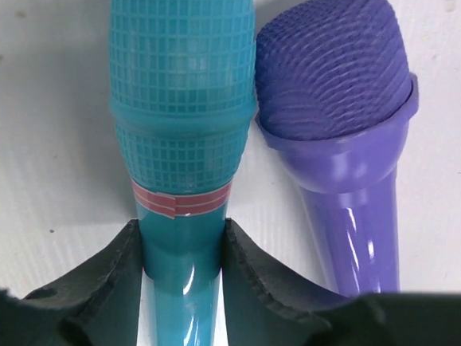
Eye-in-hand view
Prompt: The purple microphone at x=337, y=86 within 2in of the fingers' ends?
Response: No

